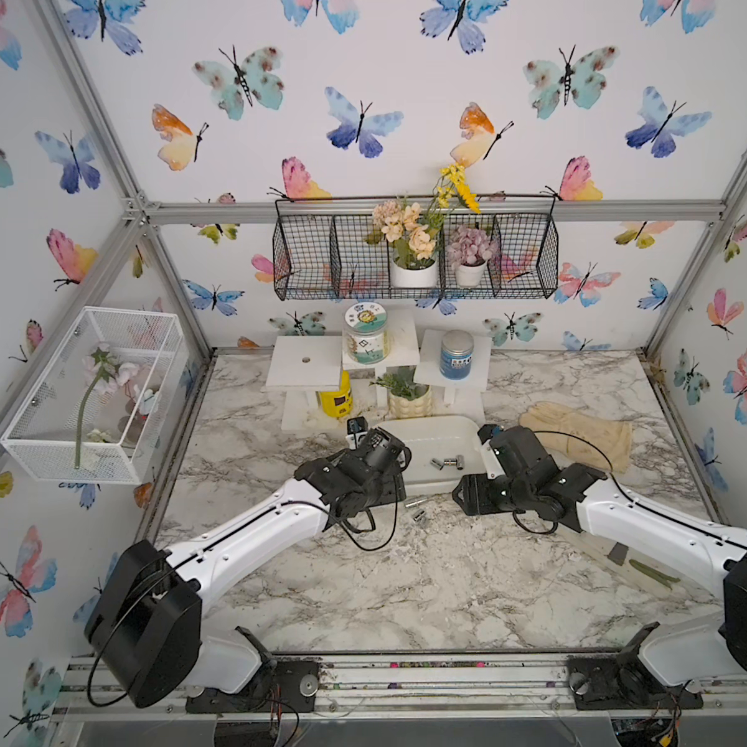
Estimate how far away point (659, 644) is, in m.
0.614
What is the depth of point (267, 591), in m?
0.854
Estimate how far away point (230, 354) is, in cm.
125.3
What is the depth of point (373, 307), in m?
0.864
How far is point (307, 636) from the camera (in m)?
0.806
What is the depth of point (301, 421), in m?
1.080
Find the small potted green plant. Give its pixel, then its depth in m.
(405, 400), 1.008 m
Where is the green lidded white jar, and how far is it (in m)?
(366, 322), 0.841 m
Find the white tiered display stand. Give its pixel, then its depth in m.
(302, 367), 0.991 m
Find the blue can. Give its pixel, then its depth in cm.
(455, 350), 90.6 cm
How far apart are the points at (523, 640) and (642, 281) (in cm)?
83.8
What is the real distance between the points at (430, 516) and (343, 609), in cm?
23.6
